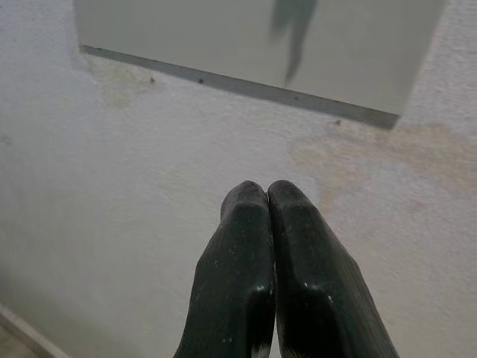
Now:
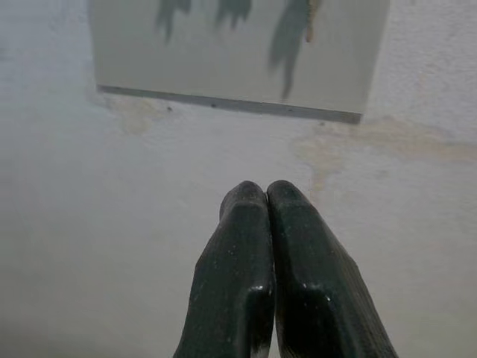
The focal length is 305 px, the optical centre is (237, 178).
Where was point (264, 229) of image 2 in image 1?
on the gripper
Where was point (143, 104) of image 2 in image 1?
[124, 72]
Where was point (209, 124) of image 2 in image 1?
[195, 106]
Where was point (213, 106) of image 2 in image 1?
[201, 82]
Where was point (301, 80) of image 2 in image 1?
[314, 56]
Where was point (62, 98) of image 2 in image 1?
[46, 55]
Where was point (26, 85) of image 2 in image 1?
[14, 37]
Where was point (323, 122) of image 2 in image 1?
[339, 120]
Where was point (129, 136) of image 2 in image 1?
[111, 108]
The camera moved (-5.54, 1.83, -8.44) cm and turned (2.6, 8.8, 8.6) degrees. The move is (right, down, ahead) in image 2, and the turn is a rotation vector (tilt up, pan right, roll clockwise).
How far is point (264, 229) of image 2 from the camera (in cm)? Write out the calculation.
Match in image 1: it moves with the camera, so can't triangulate
Depth by eye: about 7.1 cm
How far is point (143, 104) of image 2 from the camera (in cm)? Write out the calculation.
Match in image 1: (124, 72)
Lens distortion: small
Without the rotation = (124, 72) rotated by (-2.6, -8.8, -8.6) degrees = (54, 103)
Parallax in x = 54 - 143 = -89 px
Pixels from centre = 54 - 237 = -183 px
Depth = (focal length * move right - pixels from centre * move ahead) / parallax = (305 * (-5.54) - (-183) * (-8.44)) / (-89) = (-1689.7 - 1544.52) / (-89) = -3234.22 / (-89) = 36.3 cm
